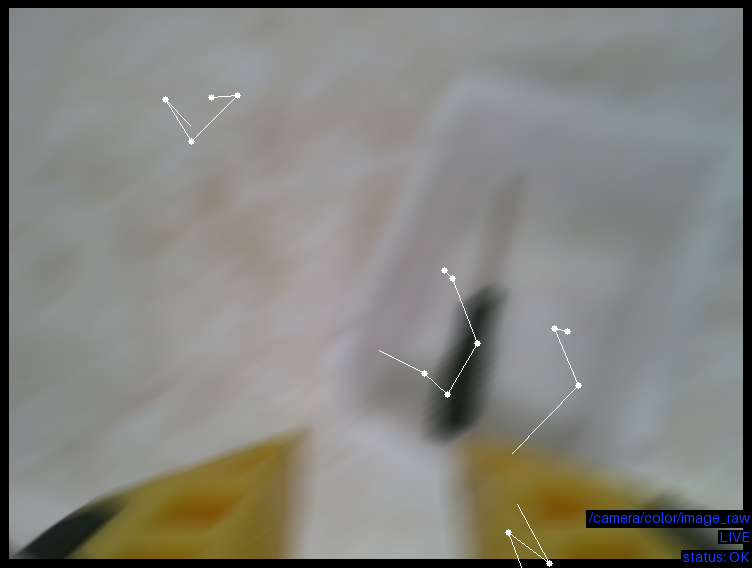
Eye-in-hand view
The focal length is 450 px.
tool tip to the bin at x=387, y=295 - 11 centimetres
